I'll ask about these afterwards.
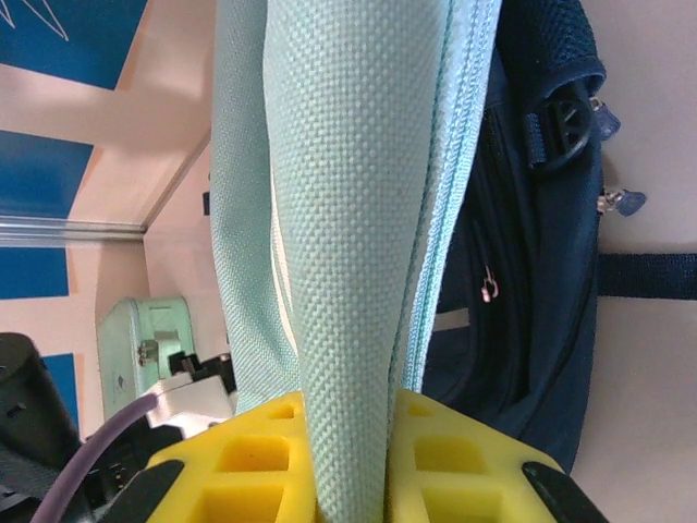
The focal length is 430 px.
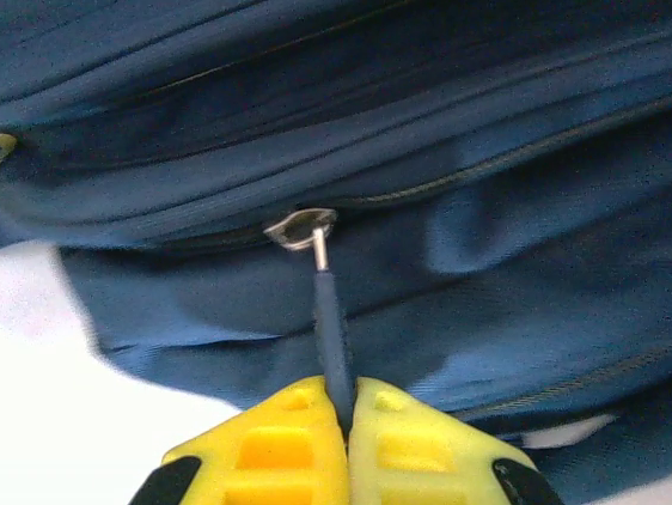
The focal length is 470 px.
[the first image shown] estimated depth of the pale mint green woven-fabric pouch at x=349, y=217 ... 5.4 centimetres
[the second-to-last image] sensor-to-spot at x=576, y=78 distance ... 18.8 centimetres
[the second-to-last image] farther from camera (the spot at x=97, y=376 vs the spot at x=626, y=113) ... the spot at x=97, y=376
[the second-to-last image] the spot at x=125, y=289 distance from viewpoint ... 86.8 centimetres
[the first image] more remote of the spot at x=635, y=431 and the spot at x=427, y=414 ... the spot at x=635, y=431
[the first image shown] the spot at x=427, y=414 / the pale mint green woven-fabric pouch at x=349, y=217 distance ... 4.5 centimetres
